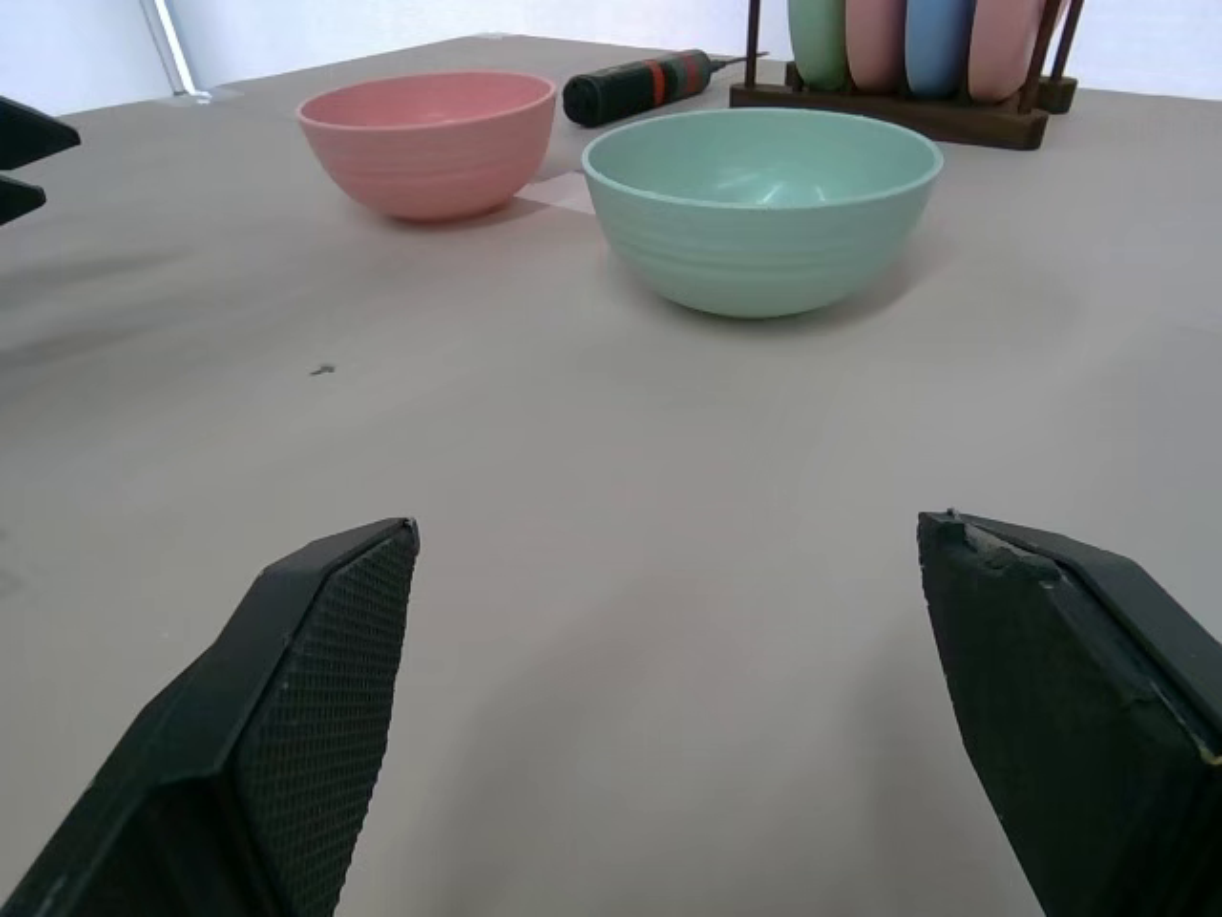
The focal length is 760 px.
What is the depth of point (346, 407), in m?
0.255
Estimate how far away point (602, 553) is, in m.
0.192
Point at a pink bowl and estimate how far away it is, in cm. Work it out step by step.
Pixel: (430, 144)
Opposite edges: (312, 145), (547, 145)
Apparent size = 547 - 312 = 235 px
Physical size ≈ 11.1 cm
Depth = focal length * physical size / apparent size = 760 * 11.1 / 235 = 35.9 cm
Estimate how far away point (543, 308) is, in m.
0.307
